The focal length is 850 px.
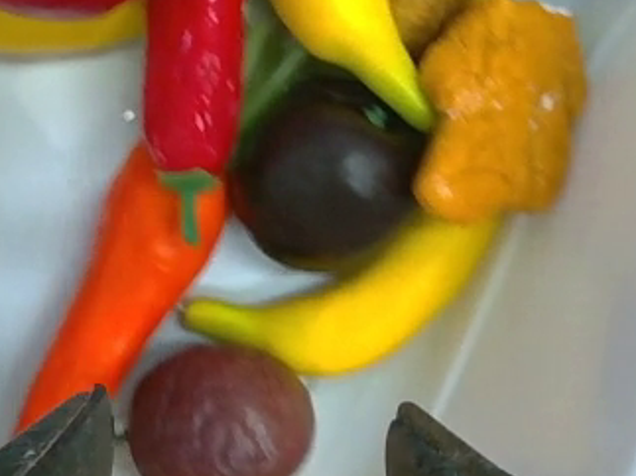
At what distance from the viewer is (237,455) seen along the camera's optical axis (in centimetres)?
25.8

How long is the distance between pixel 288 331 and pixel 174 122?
8.4cm

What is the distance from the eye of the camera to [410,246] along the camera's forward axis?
28.7cm

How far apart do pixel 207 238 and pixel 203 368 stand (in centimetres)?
4.2

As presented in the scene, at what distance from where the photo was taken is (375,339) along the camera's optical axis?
0.944ft

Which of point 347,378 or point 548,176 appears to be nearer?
point 548,176

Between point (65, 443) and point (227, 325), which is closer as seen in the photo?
point (65, 443)

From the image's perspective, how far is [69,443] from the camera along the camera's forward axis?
0.12 m

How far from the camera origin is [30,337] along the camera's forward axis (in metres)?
0.30

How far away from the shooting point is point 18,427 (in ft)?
0.91

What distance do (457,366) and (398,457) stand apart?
16.5 centimetres

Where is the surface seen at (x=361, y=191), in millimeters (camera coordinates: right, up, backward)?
(13, 13, -262)

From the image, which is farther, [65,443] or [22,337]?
[22,337]

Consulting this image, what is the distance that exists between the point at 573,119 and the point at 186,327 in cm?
14.8

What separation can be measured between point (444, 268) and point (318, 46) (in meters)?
0.09

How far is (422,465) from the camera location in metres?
0.12

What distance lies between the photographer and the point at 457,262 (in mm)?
291

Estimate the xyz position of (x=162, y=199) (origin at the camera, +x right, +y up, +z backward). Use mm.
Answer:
(-49, 12, -267)

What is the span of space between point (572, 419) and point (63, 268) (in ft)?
0.58

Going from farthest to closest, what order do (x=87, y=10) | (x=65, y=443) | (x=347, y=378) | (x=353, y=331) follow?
(x=347, y=378) > (x=353, y=331) > (x=87, y=10) > (x=65, y=443)

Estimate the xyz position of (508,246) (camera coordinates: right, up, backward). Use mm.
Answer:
(64, -4, -296)

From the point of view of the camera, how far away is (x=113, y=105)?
0.30m

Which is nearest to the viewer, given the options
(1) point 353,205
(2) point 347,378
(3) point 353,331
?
(1) point 353,205
